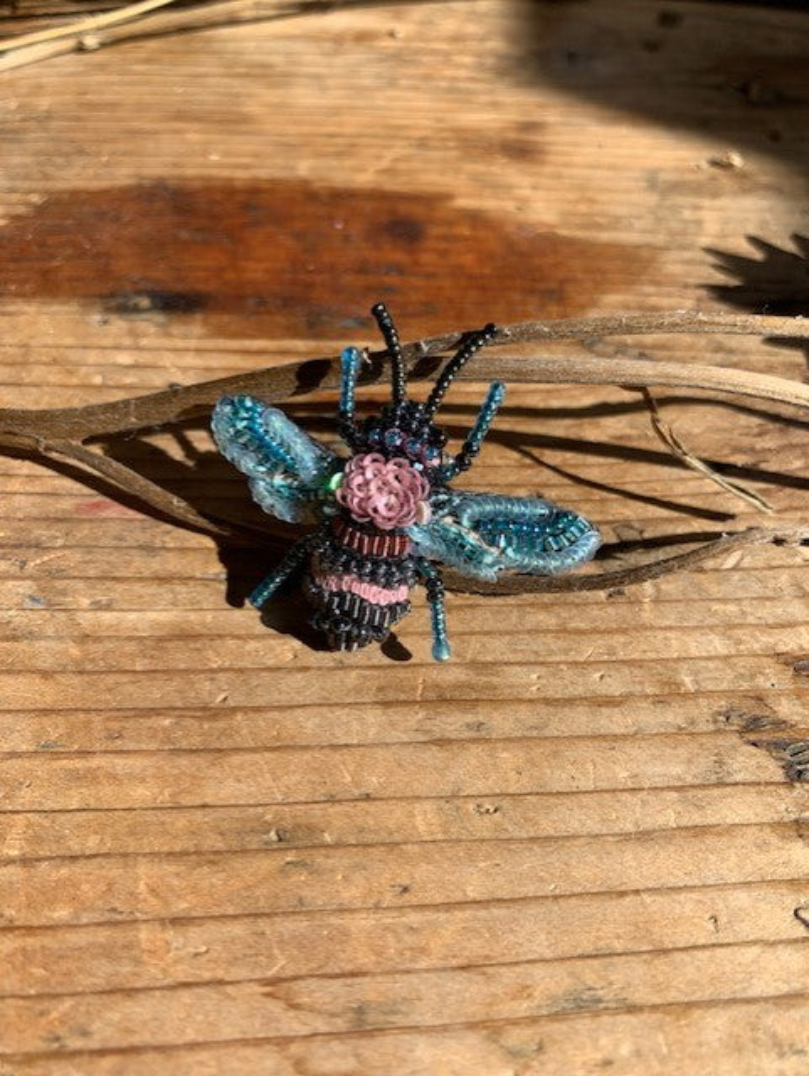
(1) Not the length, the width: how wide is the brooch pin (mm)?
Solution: 57 millimeters
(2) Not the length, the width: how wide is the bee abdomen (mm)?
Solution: 14 millimeters
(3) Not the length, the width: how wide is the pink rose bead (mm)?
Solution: 13 millimeters
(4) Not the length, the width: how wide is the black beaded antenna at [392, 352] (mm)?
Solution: 2 millimeters
